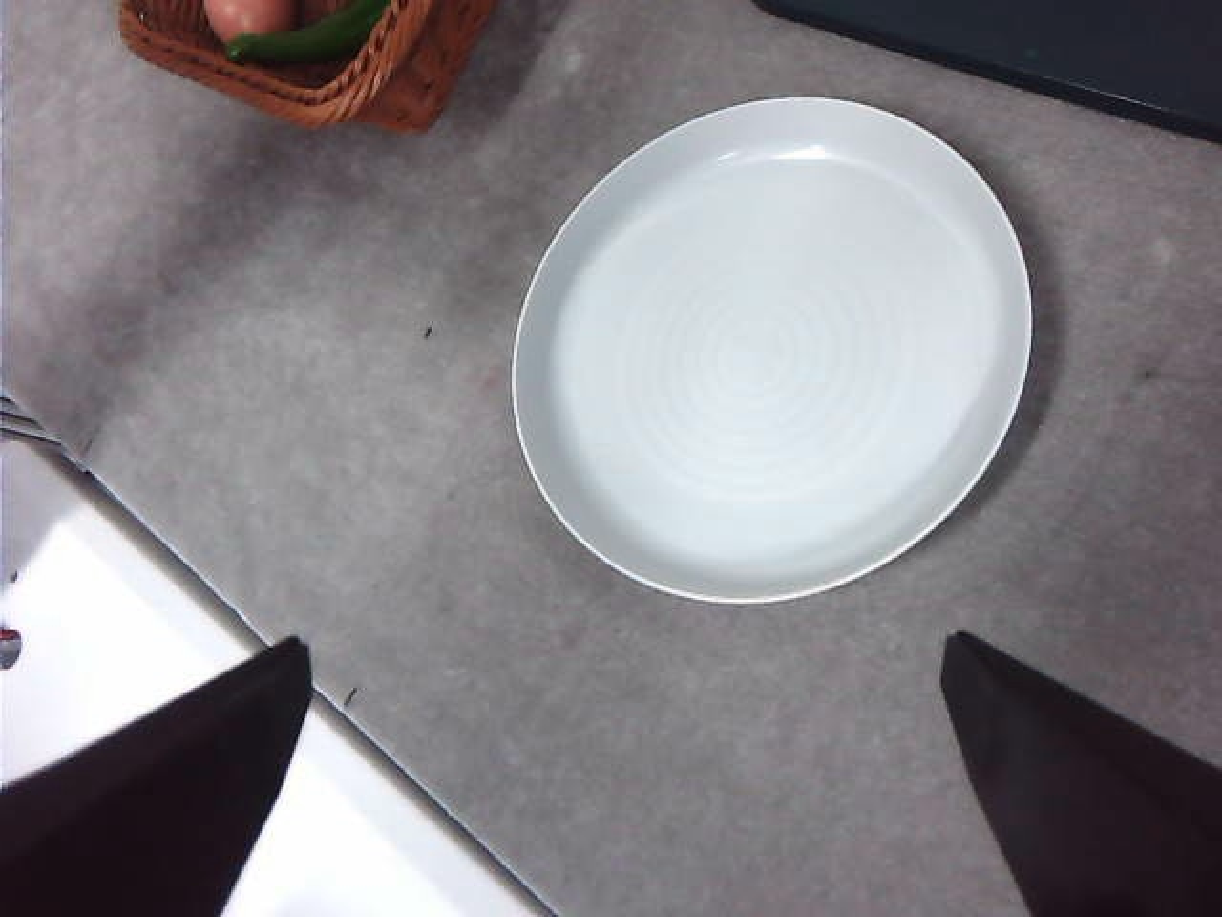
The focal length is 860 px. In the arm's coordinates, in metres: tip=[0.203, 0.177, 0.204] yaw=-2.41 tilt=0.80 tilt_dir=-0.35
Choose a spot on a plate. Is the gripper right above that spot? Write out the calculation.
Plate: at (774, 344)
Where the gripper would land: (869, 709)
Offset right in the picture ≈ -0.022 m
Offset up in the picture ≈ 0.128 m
Picture right, in the arm's axes = (cos(yaw), sin(yaw)) = (cos(-2.41), sin(-2.41)) = (-0.744, -0.668)
Picture up, in the arm's axes = (-sin(yaw), cos(yaw)) = (0.668, -0.744)
Move = offset right × picture right + offset up × picture up = -0.022 × (-0.744, -0.668) + 0.128 × (0.668, -0.744) = (0.102, -0.081) m
Target = tip + move = (0.203, 0.177) + (0.102, -0.081) = (0.305, 0.096) m
Distance to move = √(0.102² + (-0.081)²) = 0.130 m
Lined up (within 0.02 m)? 0.130 ≥ 0.02, so no
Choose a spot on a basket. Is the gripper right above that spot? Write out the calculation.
Basket: at (396, 85)
Where the gripper would land: (869, 709)
Offset right in the picture ≈ -0.171 m
Offset up in the picture ≈ 0.260 m
Picture right, in the arm's axes = (cos(yaw), sin(yaw)) = (cos(-2.41), sin(-2.41)) = (-0.744, -0.668)
Picture up, in the arm's axes = (-sin(yaw), cos(yaw)) = (0.668, -0.744)
Move = offset right × picture right + offset up × picture up = -0.171 × (-0.744, -0.668) + 0.260 × (0.668, -0.744) = (0.301, -0.079) m
Target = tip + move = (0.203, 0.177) + (0.301, -0.079) = (0.504, 0.098) m
Distance to move = √(0.301² + (-0.079)²) = 0.311 m
Lined up (within 0.02 m)? 0.311 ≥ 0.02, so no
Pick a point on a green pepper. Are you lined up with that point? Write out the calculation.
Green pepper: at (337, 37)
Where the gripper would land: (869, 709)
Offset right in the picture ≈ -0.205 m
Offset up in the picture ≈ 0.296 m
Picture right, in the arm's axes = (cos(yaw), sin(yaw)) = (cos(-2.41), sin(-2.41)) = (-0.744, -0.668)
Picture up, in the arm's axes = (-sin(yaw), cos(yaw)) = (0.668, -0.744)
Move = offset right × picture right + offset up × picture up = -0.205 × (-0.744, -0.668) + 0.296 × (0.668, -0.744) = (0.350, -0.083) m
Target = tip + move = (0.203, 0.177) + (0.350, -0.083) = (0.553, 0.094) m
Distance to move = √(0.350² + (-0.083)²) = 0.360 m
Lined up (within 0.02 m)? 0.360 ≥ 0.02, so no
